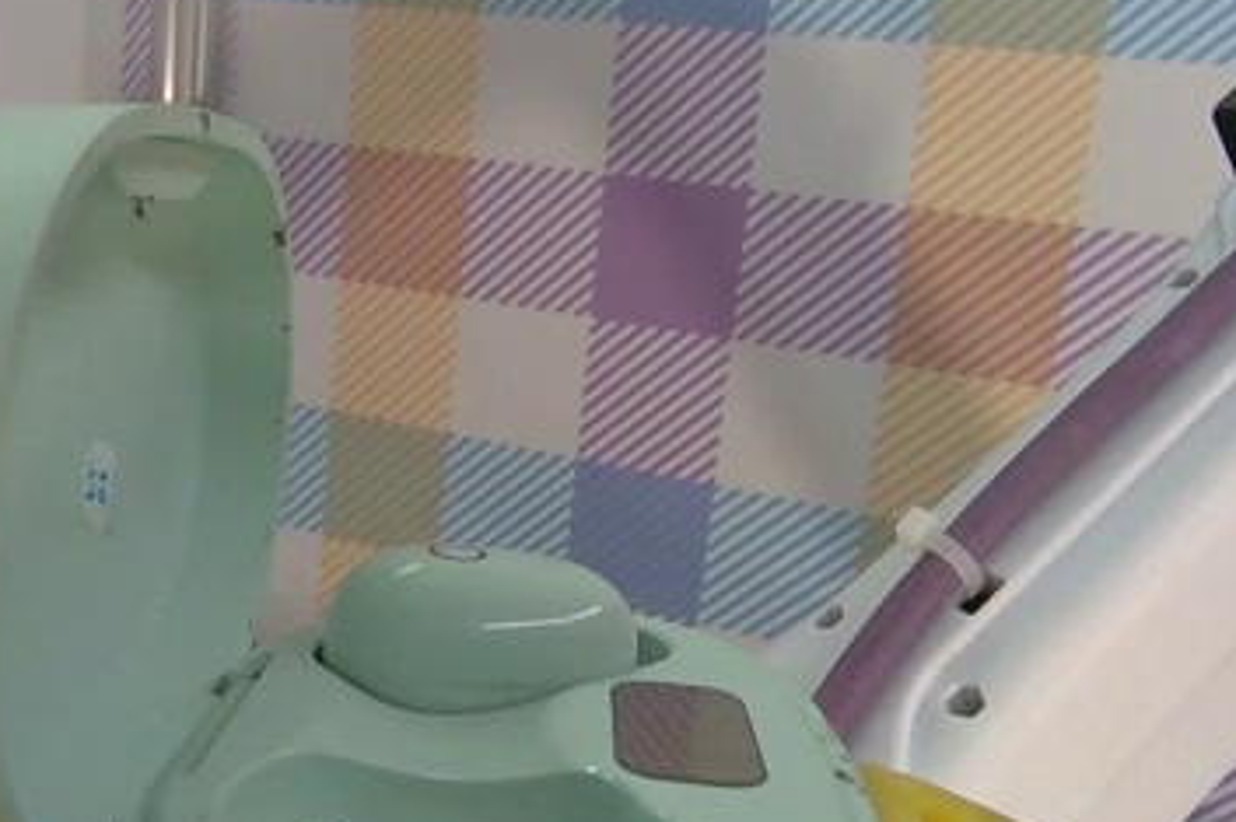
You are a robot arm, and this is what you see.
**Question:** Looking from the camera, on which side of the lid would you fail to find the pale green earbud near (435, 627), right or left?
**Answer:** left

**Question:** Would the lid appear on the right or left if this photo were shown mirrored?
**Answer:** right

